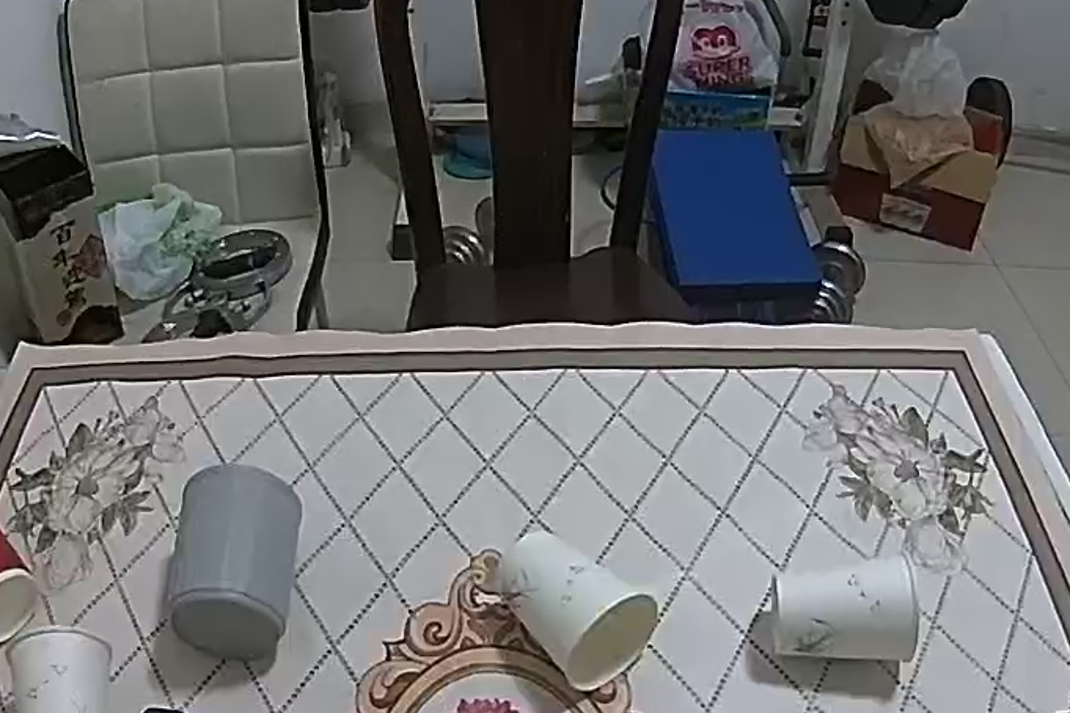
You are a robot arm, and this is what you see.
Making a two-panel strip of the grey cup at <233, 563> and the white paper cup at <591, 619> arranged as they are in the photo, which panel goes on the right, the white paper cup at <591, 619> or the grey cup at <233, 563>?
The white paper cup
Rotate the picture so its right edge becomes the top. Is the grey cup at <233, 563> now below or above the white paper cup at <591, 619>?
Below
